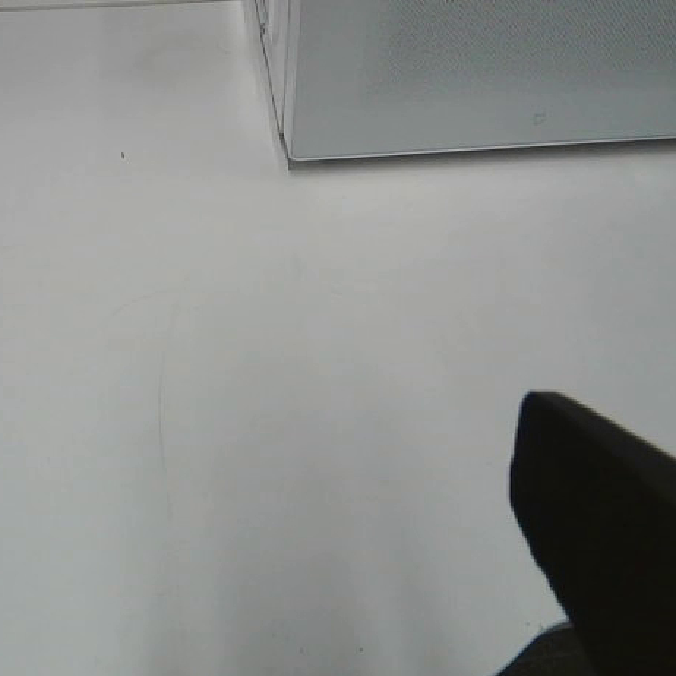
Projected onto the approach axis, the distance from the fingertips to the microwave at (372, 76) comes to 39.5 centimetres.
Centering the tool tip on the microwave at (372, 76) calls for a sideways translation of 9.6 centimetres to the right.
